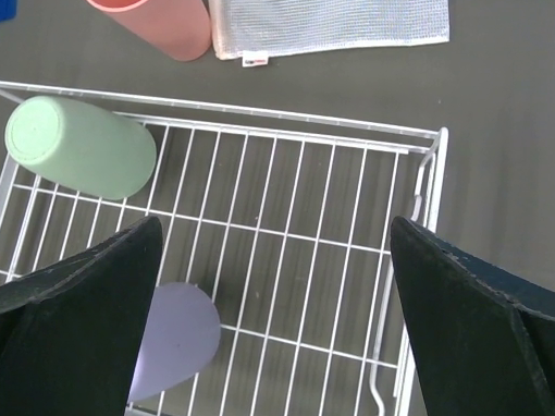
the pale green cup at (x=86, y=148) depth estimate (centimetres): 31.8
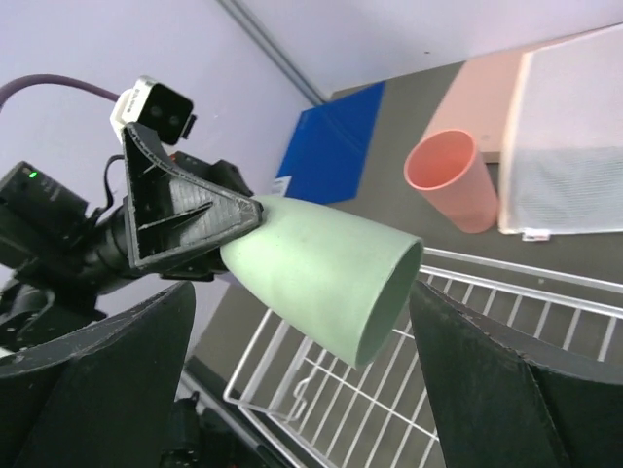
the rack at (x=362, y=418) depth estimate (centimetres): 47.7
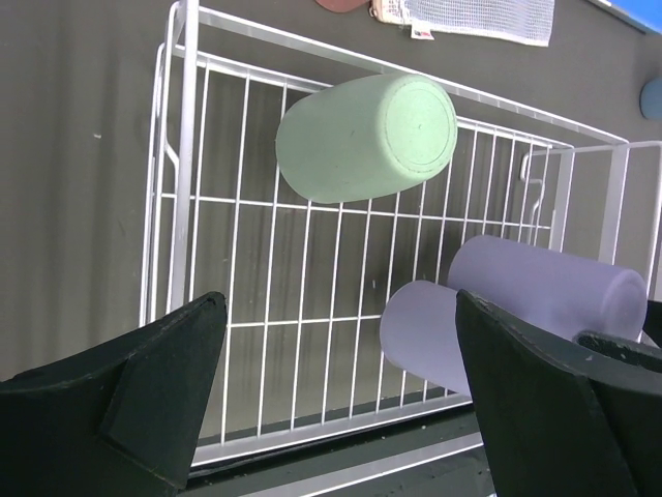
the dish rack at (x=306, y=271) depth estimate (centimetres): 34.7
